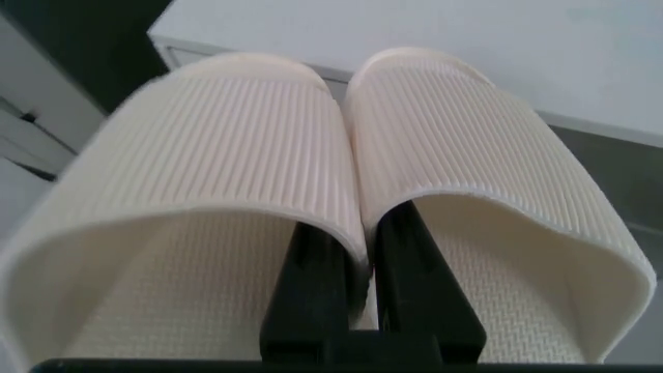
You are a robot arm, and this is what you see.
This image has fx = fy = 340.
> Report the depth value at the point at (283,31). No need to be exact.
approximately 35 cm
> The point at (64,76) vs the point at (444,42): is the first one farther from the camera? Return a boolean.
true
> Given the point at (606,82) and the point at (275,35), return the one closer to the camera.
the point at (606,82)
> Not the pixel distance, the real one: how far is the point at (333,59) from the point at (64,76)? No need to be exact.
approximately 45 cm
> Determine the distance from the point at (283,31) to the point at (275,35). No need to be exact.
approximately 1 cm
